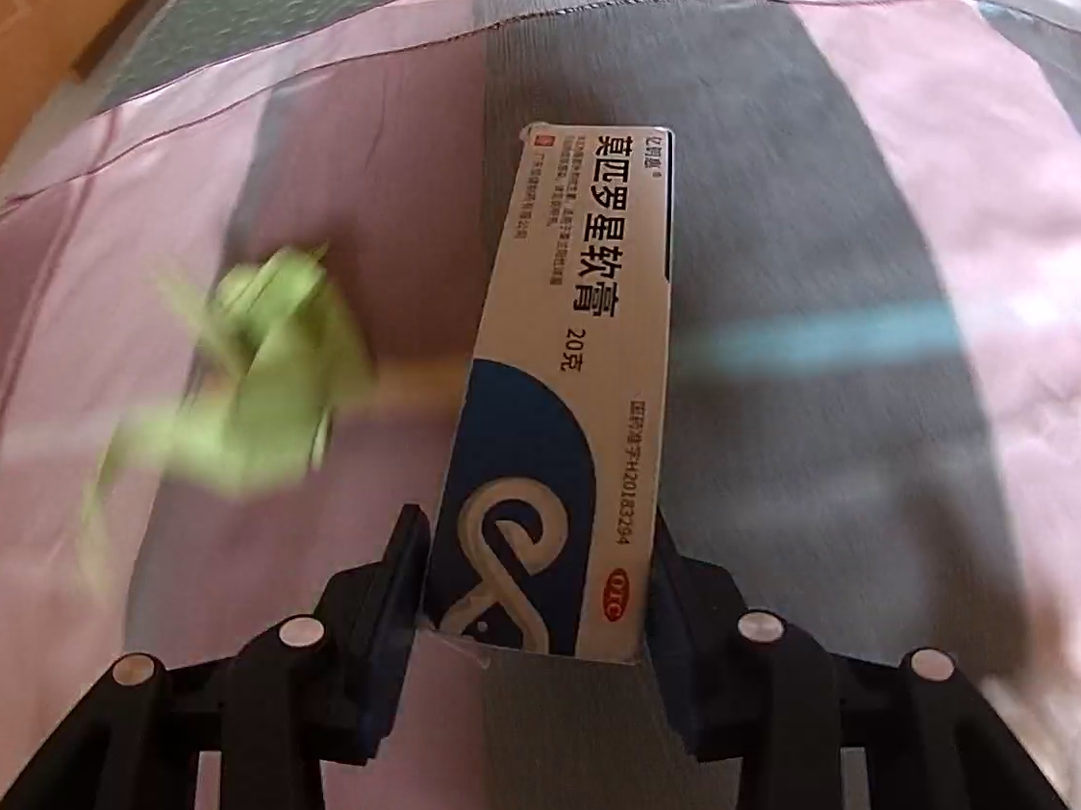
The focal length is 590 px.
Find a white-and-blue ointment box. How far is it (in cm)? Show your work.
Location: (570, 371)
Opposite edges: (468, 375), (666, 399)
Size in pixels = √((666 - 468)² + (399 - 375)²) = 199 px
Actual size ≈ 3.8 cm
Distance = focal length · actual size / size in pixels = 590 · 3.8 / 199 = 11.3 cm
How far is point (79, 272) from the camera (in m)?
0.239
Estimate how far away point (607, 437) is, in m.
0.105
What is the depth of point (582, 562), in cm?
9.6
